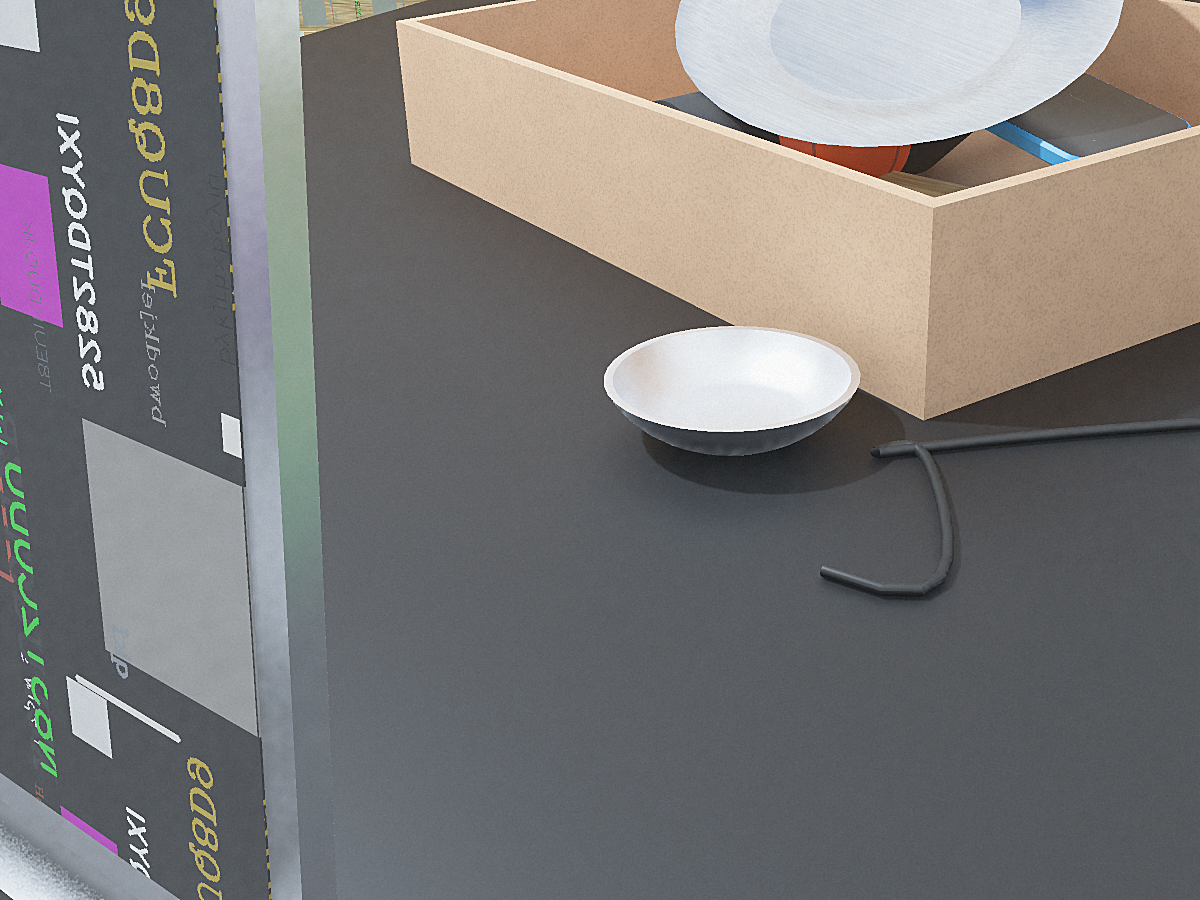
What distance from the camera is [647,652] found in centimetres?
41.6

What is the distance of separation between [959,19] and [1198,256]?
182mm

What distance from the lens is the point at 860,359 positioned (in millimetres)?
551

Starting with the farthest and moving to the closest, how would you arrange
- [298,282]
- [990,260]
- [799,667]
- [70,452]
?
[990,260] > [799,667] > [70,452] > [298,282]

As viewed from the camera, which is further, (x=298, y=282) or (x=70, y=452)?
(x=70, y=452)

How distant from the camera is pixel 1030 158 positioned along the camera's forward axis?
778mm

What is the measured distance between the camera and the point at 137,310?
0.869 ft

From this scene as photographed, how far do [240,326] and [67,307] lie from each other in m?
0.050

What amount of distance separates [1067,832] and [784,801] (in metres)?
0.062

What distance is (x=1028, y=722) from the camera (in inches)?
14.99

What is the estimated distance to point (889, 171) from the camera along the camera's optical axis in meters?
0.730

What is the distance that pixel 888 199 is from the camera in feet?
1.687

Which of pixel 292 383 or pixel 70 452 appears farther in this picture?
pixel 70 452

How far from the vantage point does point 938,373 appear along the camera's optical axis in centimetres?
52.6

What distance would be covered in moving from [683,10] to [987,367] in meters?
0.273

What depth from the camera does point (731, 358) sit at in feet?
1.830

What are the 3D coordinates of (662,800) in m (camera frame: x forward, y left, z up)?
(0.362, -0.014, -0.081)

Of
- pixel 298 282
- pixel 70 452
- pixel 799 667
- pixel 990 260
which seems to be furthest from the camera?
pixel 990 260

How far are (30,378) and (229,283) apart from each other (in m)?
0.070

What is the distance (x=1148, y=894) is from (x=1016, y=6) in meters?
0.477

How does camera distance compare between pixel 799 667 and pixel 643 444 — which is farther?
pixel 643 444

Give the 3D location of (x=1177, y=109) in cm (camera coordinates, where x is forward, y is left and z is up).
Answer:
(76.2, -28.1, 16.6)

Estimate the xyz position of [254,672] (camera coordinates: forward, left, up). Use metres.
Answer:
(0.271, 0.060, -0.039)
